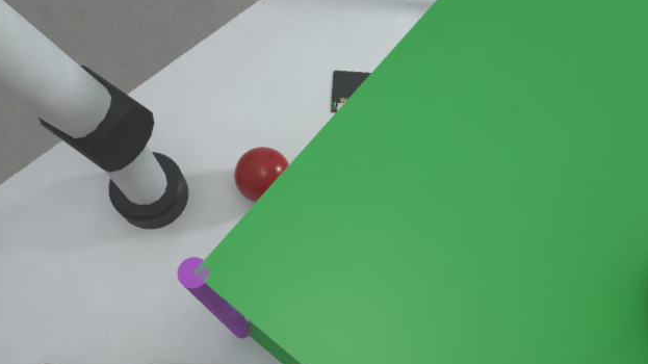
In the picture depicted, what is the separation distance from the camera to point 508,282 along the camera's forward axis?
288mm

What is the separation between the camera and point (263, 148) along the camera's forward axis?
536 millimetres

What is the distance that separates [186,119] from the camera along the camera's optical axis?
598 mm

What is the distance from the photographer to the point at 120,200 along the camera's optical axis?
1.719 feet

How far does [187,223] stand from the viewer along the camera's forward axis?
555mm

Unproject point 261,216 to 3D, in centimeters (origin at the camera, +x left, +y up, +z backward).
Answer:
(3.4, -1.9, -29.6)

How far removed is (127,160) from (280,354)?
0.23 metres

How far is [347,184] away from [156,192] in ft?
0.89

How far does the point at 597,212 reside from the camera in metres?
0.30

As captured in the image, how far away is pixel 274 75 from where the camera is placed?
62.2 cm

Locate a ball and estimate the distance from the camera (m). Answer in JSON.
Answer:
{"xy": [258, 172], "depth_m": 0.518}

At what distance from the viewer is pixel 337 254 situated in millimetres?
290

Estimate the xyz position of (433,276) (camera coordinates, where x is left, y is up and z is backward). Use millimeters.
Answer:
(-57, -49, -288)
